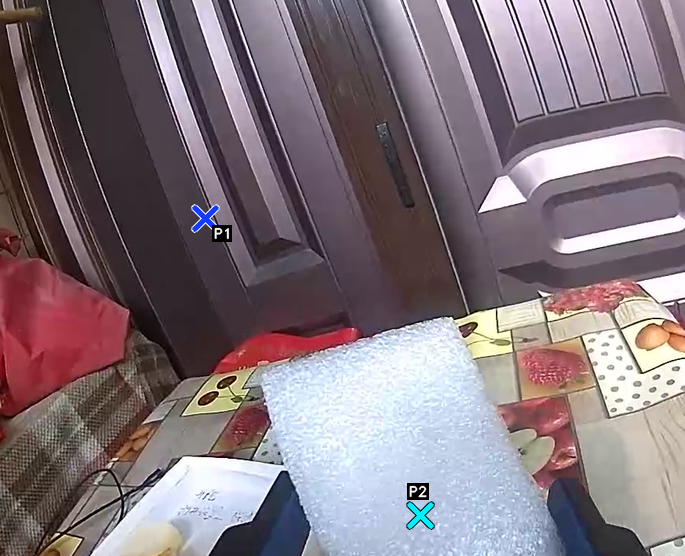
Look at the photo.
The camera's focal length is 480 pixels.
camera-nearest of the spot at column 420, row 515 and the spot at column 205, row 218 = the spot at column 420, row 515
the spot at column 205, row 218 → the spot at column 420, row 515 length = 106.6 centimetres
